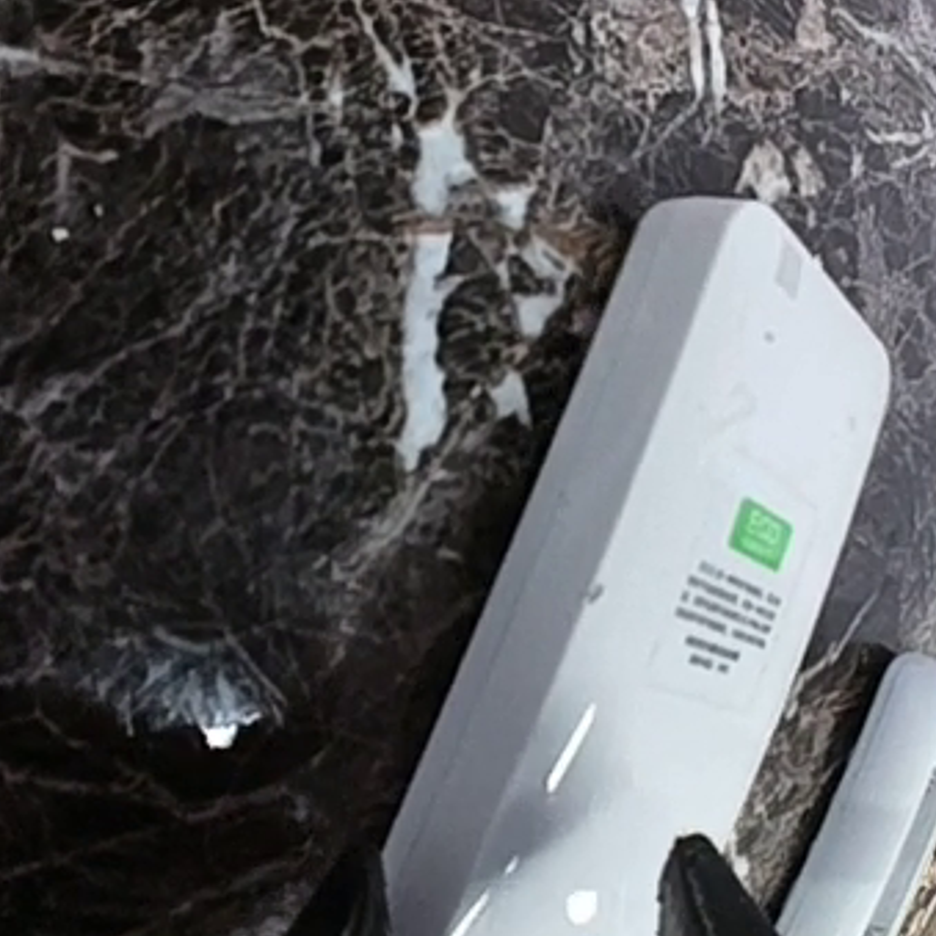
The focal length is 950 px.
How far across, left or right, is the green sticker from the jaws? 3.0 centimetres right
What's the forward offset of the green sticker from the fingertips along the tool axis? 3.9 centimetres
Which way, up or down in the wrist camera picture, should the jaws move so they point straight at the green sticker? Up
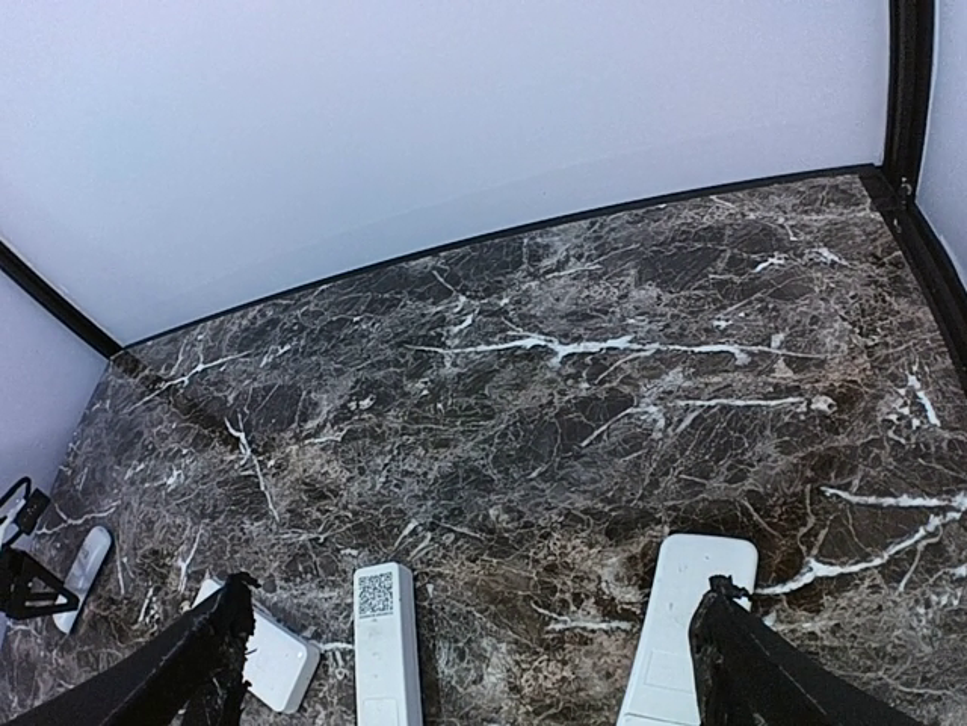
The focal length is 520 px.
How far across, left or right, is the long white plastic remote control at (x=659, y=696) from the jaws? 9.3 centimetres right
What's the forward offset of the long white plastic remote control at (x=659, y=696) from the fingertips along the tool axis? 5.5 centimetres
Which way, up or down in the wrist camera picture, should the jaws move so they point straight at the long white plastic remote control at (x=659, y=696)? Down
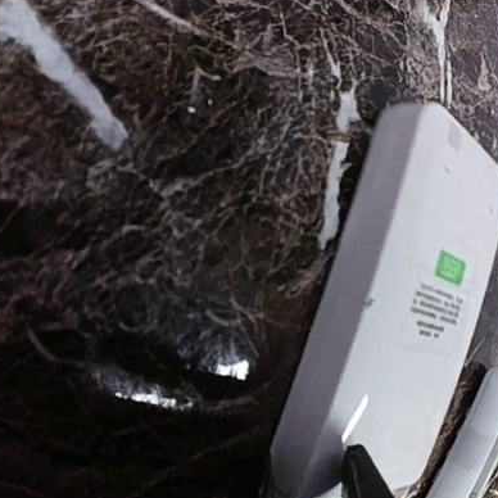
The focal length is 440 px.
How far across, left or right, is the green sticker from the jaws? 4.0 centimetres right
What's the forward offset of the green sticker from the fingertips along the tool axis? 4.0 centimetres
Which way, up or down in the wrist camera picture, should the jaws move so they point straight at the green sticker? Up
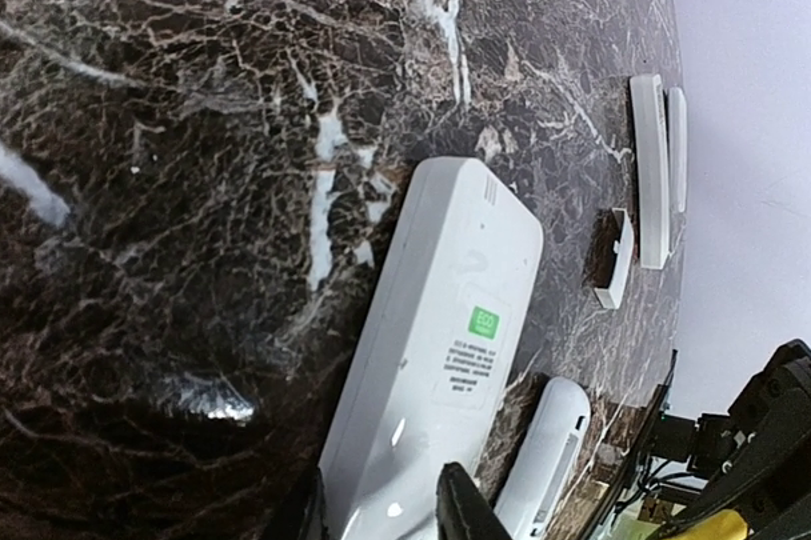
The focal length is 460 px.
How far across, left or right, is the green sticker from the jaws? 2.6 centimetres right
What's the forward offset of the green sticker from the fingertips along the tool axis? 3.6 centimetres
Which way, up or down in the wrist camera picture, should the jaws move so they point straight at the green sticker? Up
